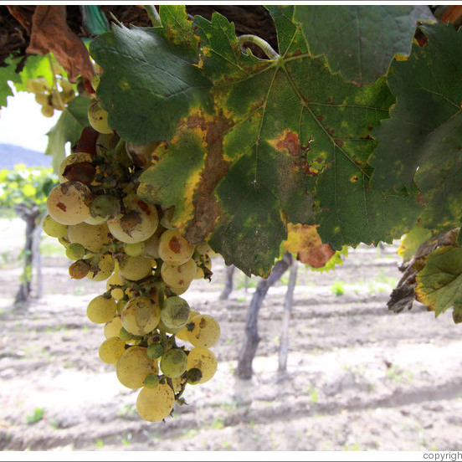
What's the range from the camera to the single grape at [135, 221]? I'd say 19.2 cm.
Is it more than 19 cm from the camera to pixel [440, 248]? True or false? true
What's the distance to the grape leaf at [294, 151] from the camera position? Looks like 20.4 cm.
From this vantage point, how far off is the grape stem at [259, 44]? It's 20.5 cm away.
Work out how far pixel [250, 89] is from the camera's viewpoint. Depth: 19.6 cm.
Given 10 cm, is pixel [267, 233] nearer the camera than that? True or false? false
